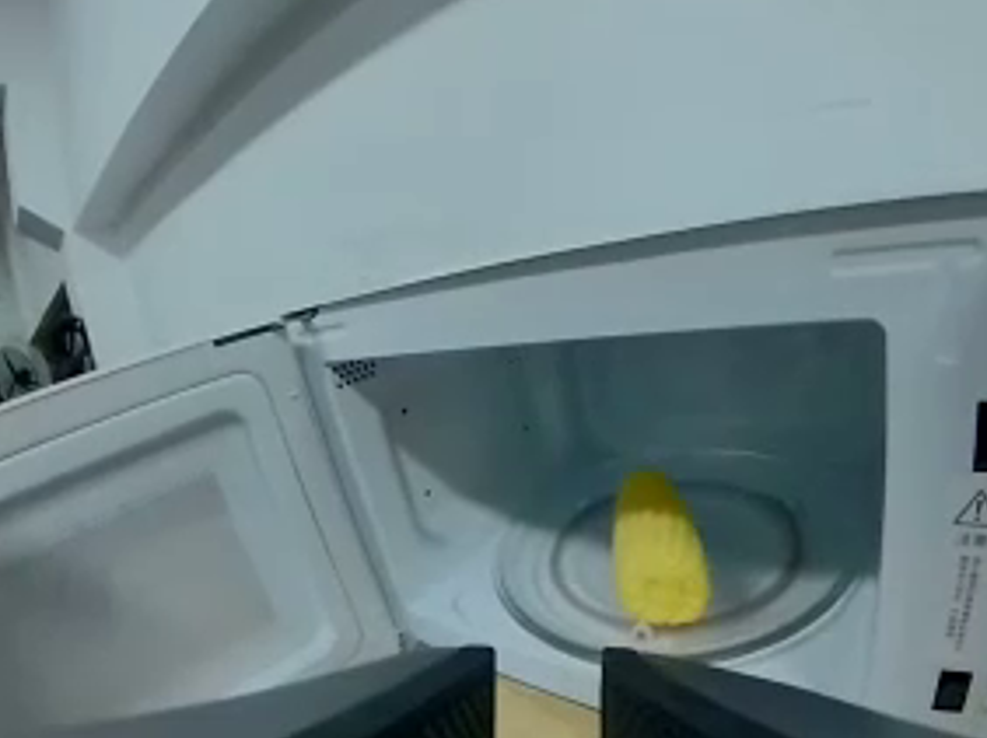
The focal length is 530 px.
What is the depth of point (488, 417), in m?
0.451
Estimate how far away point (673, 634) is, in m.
0.276
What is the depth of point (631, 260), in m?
0.175
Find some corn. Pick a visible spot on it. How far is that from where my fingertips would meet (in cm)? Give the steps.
Where the fingertips would meet: at (518, 652), depth ≈ 10.7 cm
Corn: at (656, 554), depth ≈ 27.4 cm
Ahead = object depth - fingertip depth = 27.4 - 10.7 = 16.7 cm
Right of the fingertips ≈ 6.3 cm
Down from the fingertips ≈ 2.7 cm
Straight-line distance = √(ahead² + right² + down²) = √(16.7² + 6.3² + 2.7²) = 18.1 cm
